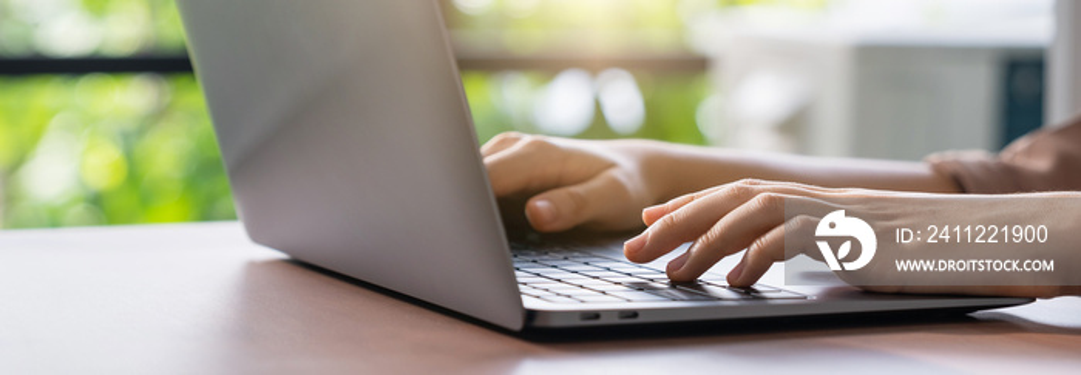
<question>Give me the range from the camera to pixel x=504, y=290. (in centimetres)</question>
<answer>Looks like 64.0 cm.</answer>
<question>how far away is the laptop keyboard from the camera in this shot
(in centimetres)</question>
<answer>About 71.6 cm.</answer>
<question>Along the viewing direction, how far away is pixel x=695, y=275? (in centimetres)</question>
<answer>Approximately 71.9 cm.</answer>
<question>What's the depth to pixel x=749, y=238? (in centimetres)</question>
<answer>Maybe 72.7 cm.</answer>
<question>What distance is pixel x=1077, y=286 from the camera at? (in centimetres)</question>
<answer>That's 74.7 cm.</answer>
